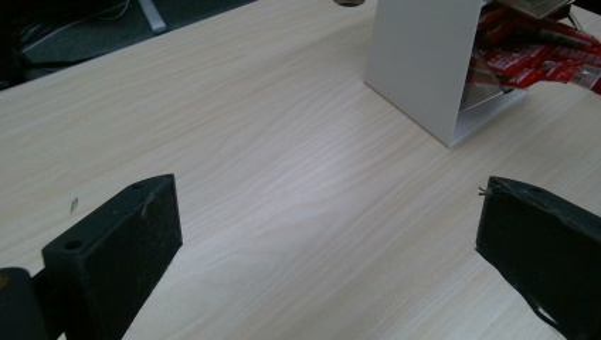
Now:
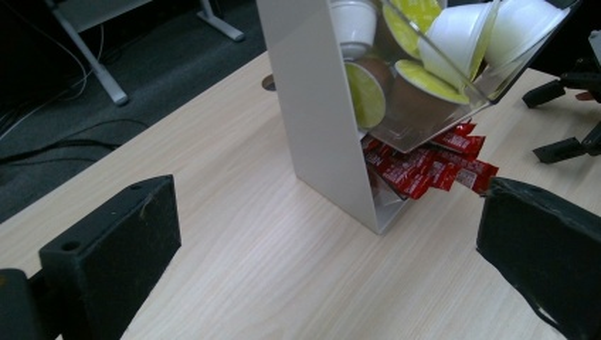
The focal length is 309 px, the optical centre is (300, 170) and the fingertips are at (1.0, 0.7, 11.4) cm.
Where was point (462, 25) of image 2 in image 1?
out of view
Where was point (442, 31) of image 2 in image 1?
out of view
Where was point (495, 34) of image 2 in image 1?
out of view
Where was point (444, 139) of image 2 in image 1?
[570, 30]
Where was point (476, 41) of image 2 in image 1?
out of view
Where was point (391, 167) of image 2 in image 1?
[497, 57]
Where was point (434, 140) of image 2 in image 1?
[558, 32]
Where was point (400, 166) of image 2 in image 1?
[509, 55]
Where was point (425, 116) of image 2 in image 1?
out of view
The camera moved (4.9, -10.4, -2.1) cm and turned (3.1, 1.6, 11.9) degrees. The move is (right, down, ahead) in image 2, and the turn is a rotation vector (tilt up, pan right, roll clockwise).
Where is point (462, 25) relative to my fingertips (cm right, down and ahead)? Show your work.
Match in image 1: out of view, so can't triangulate
Depth by eye ≈ 17.8 cm
Right of the camera = (x - centre x) × depth / focal length = (462 - 300) × 17.8 / 309 = 9.3 cm
Down from the camera = (y - centre y) × depth / focal length = (25 - 170) × 17.8 / 309 = -8.4 cm
Offset = (right, down, depth) - fingertips = (9.3, -8.4, 17.8) - (1.0, 0.7, 11.4) = (8.3, -9.1, 6.4) cm
Would the fingertips close on that exact spot? no
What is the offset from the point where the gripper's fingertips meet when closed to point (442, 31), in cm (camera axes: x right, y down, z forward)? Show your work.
Match in image 1: out of view, so can't triangulate
Depth by eye ≈ 18.4 cm
Right of the camera = (x - centre x) × depth / focal length = (442 - 300) × 18.4 / 309 = 8.5 cm
Down from the camera = (y - centre y) × depth / focal length = (31 - 170) × 18.4 / 309 = -8.3 cm
Offset = (right, down, depth) - fingertips = (8.5, -8.3, 18.4) - (1.0, 0.7, 11.4) = (7.5, -9.0, 7.0) cm
Would the fingertips close on that exact spot? no
